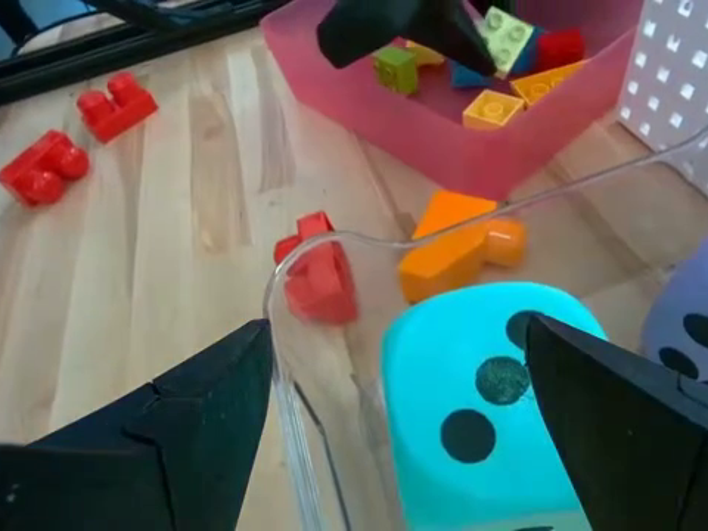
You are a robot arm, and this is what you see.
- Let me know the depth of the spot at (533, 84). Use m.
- Roughly 0.353 m from the viewpoint.
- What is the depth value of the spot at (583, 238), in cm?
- Around 28.8 cm.
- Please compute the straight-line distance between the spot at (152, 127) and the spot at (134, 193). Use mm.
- It's about 92 mm.
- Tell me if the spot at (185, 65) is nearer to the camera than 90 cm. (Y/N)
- Y
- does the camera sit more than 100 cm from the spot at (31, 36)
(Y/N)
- N
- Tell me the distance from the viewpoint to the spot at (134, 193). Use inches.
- Close to 15.7 in.
